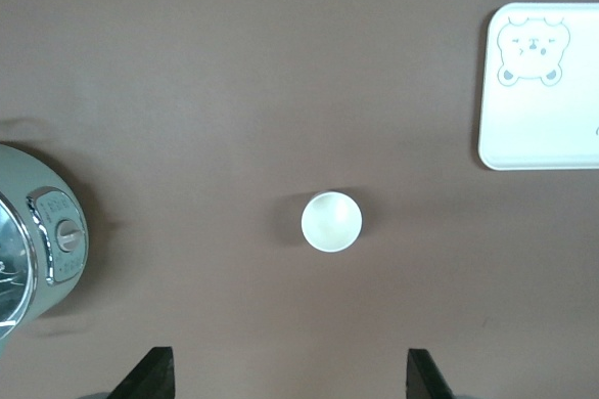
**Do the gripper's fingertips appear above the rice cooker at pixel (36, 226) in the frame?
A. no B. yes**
A

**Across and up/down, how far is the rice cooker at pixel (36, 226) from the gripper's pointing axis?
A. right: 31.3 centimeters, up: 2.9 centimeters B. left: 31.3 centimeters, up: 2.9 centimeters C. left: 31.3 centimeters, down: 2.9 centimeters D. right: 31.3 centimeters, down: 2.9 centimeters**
B

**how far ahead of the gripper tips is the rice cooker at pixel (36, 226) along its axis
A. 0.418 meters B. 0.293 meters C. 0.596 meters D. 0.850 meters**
B

